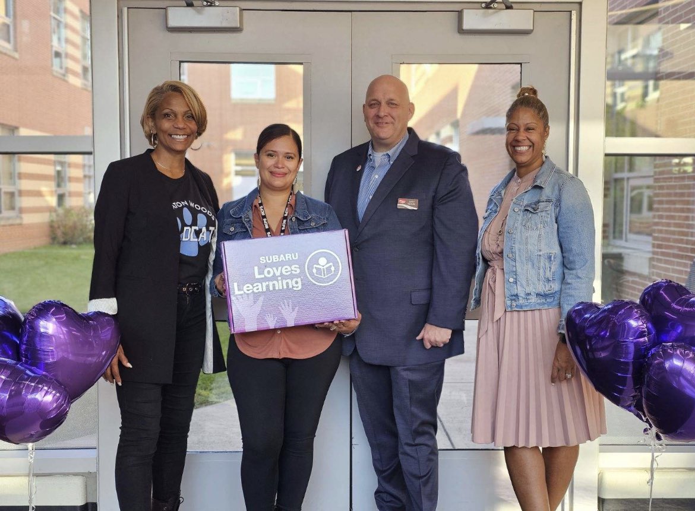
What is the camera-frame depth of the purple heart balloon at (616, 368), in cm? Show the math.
Edges: (638, 303), (639, 419)
True span across the line of sight ≈ 34.9 cm
Span in pixels = √((639 − 638)² + (419 − 303)²) = 116 px
Focal length ≈ 630 px
Depth = focal length × true span ÷ span in pixels = 630 × 34.9 ÷ 116 = 189.5 cm
